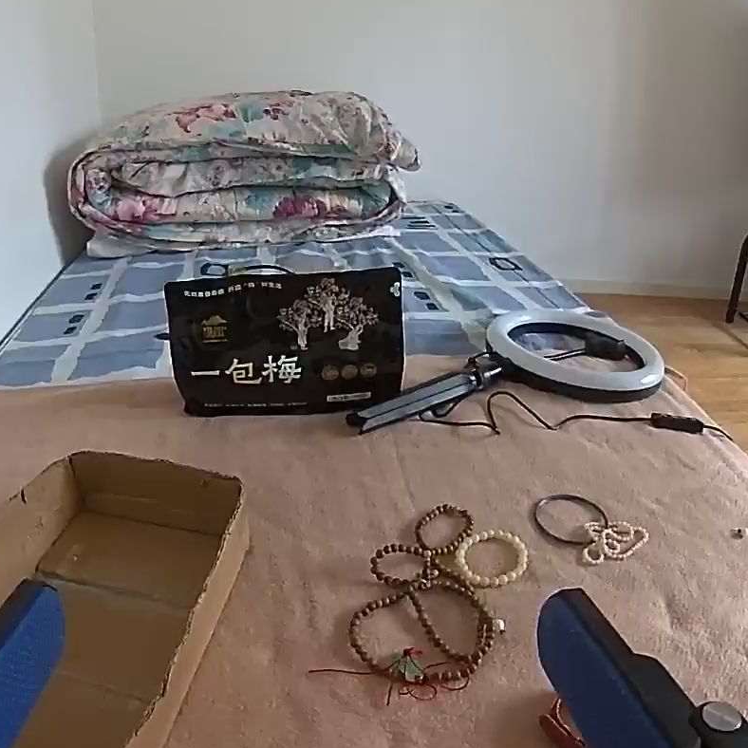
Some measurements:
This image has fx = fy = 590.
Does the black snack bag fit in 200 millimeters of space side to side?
Yes.
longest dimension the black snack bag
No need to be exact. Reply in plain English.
Based on the photo, the length of the black snack bag is estimated at 236 millimeters.
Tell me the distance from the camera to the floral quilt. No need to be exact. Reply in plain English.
The floral quilt sits 1138 millimeters from the camera.
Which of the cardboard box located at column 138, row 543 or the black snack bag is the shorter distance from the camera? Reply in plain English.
In this photo, of the cardboard box located at column 138, row 543 and the black snack bag, the one closer to the camera is the cardboard box.
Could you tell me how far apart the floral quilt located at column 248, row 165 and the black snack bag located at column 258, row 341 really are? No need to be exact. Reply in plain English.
The vector from the floral quilt located at column 248, row 165 to the black snack bag located at column 258, row 341 has a length of 719 millimeters.
